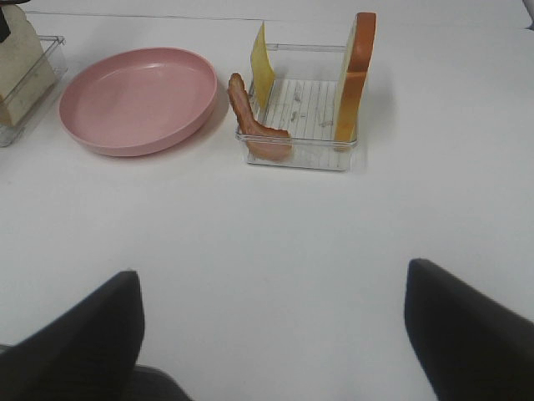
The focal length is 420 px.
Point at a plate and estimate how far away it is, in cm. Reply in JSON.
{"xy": [139, 100], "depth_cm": 57.1}
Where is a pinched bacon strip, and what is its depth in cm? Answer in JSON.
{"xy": [275, 152], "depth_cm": 46.6}
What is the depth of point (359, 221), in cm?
42.9
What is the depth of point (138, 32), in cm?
70.0
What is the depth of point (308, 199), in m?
0.45
